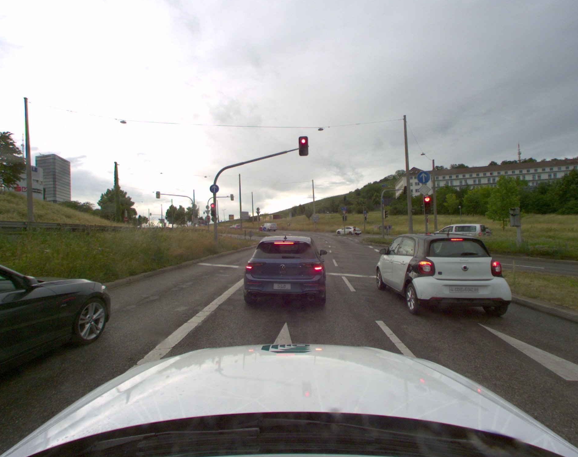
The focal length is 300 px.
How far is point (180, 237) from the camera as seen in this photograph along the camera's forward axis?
50.8 feet

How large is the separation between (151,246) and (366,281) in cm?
809

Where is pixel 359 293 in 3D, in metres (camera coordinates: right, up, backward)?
(1.77, -1.62, -7.55)

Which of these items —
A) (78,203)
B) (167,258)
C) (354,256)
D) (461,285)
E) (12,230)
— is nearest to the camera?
(461,285)

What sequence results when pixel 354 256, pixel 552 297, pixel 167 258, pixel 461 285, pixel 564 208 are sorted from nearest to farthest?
pixel 461 285 < pixel 552 297 < pixel 167 258 < pixel 354 256 < pixel 564 208

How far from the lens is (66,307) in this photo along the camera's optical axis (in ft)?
11.8

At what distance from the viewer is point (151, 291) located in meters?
7.49

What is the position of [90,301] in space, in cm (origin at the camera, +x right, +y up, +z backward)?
(-274, -98, -398)

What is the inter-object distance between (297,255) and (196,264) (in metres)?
8.59

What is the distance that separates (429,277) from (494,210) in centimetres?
4171

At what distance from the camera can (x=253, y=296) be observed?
582cm

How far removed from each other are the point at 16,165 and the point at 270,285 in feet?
163

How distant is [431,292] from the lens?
5.29m

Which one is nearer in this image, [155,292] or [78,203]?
[155,292]

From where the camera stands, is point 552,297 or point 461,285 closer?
point 461,285

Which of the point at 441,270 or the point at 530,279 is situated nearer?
the point at 441,270

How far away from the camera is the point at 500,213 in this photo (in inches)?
1579

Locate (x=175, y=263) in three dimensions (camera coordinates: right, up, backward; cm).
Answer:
(-476, -146, -1219)

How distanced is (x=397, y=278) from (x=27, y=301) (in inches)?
242

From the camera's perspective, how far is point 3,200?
28.9 metres

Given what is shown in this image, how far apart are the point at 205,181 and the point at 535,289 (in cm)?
1690

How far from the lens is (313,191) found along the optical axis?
69.2 m

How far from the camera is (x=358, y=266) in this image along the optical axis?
43.8 feet
